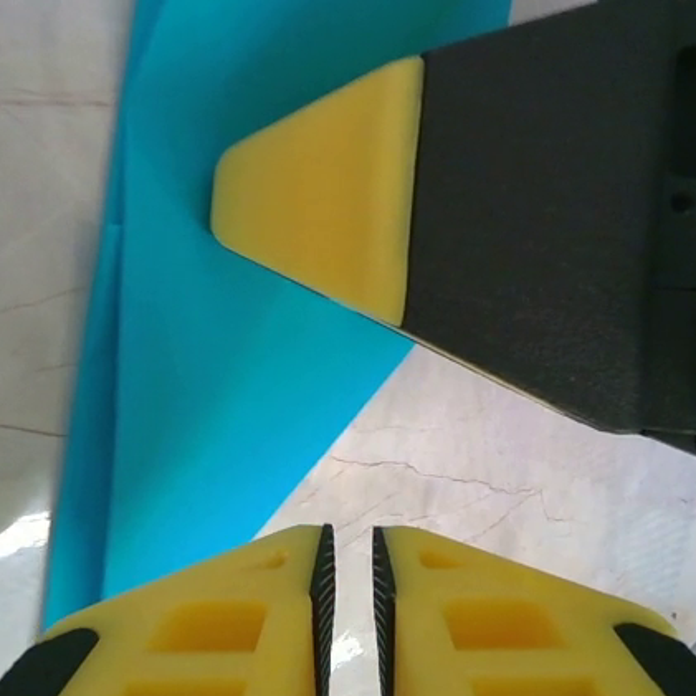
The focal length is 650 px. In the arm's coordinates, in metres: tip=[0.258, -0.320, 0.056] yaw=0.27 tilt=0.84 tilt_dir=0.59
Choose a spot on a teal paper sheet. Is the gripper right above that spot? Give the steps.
Teal paper sheet: at (222, 376)
Spot straight below the gripper: (199, 475)
Offset right in the image ~ 0.006 m
Offset up in the image ~ 0.018 m
Image right, in the arm's axes = (cos(yaw), sin(yaw)) = (cos(0.27), sin(0.27)) = (0.964, 0.267)
Image up, in the arm's axes = (-sin(yaw), cos(yaw)) = (-0.267, 0.964)
Move = offset right * image right + offset up * image up = 0.006 * (0.964, 0.267) + 0.018 * (-0.267, 0.964) = (0.001, 0.019) m
Target = tip + move = (0.258, -0.320) + (0.001, 0.019) = (0.259, -0.301) m
Distance to move = sqrt(0.001**2 + 0.019**2) = 0.019 m
Lined up (within 0.02 m)? 0.019 < 0.02, so yes
